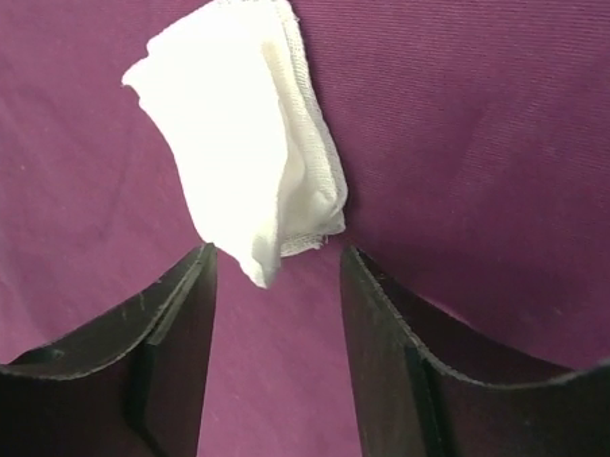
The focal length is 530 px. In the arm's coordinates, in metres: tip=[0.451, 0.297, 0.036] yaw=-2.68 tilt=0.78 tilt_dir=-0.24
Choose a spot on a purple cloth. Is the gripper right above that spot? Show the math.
Purple cloth: at (501, 14)
Going straight down, the gripper lands at: (277, 258)
Offset right in the picture ≈ 0.046 m
Offset up in the picture ≈ 0.066 m
Picture right, in the arm's axes = (cos(yaw), sin(yaw)) = (cos(-2.68), sin(-2.68)) = (-0.895, -0.445)
Picture up, in the arm's axes = (-sin(yaw), cos(yaw)) = (0.445, -0.895)
Move = offset right × picture right + offset up × picture up = 0.046 × (-0.895, -0.445) + 0.066 × (0.445, -0.895) = (-0.012, -0.080) m
Target = tip + move = (0.451, 0.297) + (-0.012, -0.080) = (0.439, 0.217) m
Length of the move = √((-0.012)² + (-0.080)²) = 0.081 m
Lined up (within 0.02 m)? 0.081 ≥ 0.02, so no
